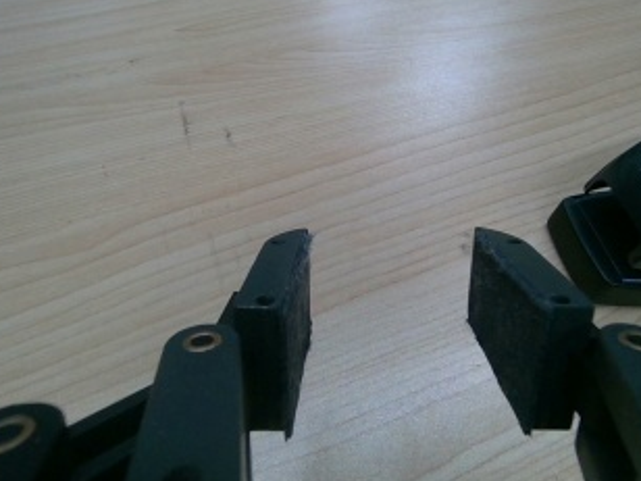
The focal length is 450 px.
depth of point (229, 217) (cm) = 21.0
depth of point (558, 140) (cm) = 23.0
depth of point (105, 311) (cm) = 18.4
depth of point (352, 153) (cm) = 23.1
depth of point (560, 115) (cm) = 24.2
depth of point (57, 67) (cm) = 28.7
